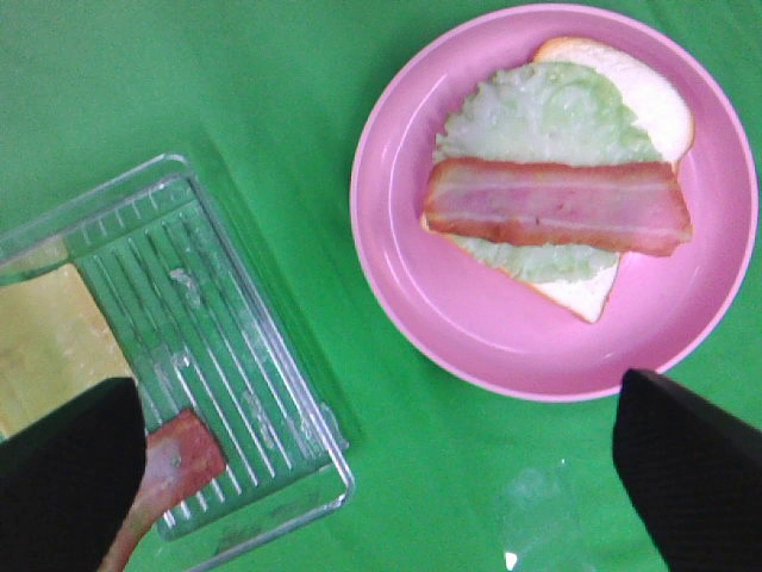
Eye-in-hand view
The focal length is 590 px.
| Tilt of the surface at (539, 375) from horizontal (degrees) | 59° |
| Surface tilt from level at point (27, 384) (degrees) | 76° |
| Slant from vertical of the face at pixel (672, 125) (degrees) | 88° |
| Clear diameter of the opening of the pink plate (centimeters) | 19.9 cm |
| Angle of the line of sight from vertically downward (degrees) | 4° |
